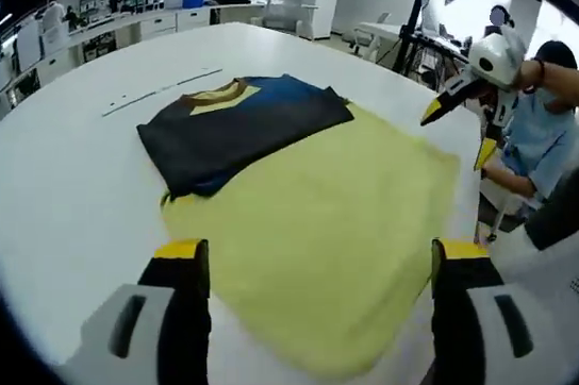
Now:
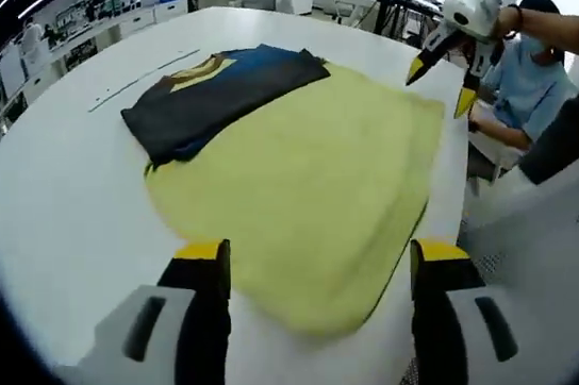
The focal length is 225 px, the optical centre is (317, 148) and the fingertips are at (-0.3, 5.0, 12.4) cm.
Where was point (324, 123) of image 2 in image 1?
[346, 173]
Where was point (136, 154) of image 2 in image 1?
[152, 178]
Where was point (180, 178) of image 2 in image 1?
[199, 214]
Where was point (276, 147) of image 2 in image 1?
[298, 194]
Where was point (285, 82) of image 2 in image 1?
[310, 122]
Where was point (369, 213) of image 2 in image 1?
[385, 268]
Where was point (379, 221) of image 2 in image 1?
[395, 276]
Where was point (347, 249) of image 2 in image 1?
[364, 302]
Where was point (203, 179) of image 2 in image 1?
[223, 218]
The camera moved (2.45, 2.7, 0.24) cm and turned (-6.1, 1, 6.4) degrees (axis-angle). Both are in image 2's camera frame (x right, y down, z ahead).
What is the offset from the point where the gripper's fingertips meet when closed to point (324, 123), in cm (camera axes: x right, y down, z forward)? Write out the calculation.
Same point in image 1: (346, 173)
Lens distortion: small
Without the rotation = (346, 173) rotated by (6.1, -1, -6.4) degrees = (343, 146)
Disparity in y = 146 - 123 = 23 px
Pixels from centre = 146 - 148 = -2 px
Depth = (focal length × move down - pixels from centre × move ahead) / disparity = (225 × 2.7 - (-2) × 0.24) / 23 = (607.5 - (-0.48)) / 23 = 607.98 / 23 = 26.4 cm
Right of the camera = (x - centre x) × depth / focal length = (324 - 317) × 26.4 / 225 = 0.8 cm
Down from the camera = (y - centre y) × depth / focal length = (123 - 148) × 26.4 / 225 = -2.9 cm
Offset = (right, down, depth) - fingertips = (0.8, -2.9, 26.4) - (-0.3, 5.0, 12.4) = (1.1, -7.9, 14.0) cm
Between the fingers? no
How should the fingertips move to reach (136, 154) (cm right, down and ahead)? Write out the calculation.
Same point in image 1: (152, 178)
Lens distortion: too large to triangulate
Estimated depth ≈ 20.2 cm
Right of the camera ≈ -21.3 cm
Down from the camera ≈ 0.7 cm
Offset = (right, down, depth) - fingertips = (-21.3, 0.7, 20.2) - (-0.3, 5.0, 12.4) = (-21.0, -4.3, 7.8) cm
Between the fingers? no
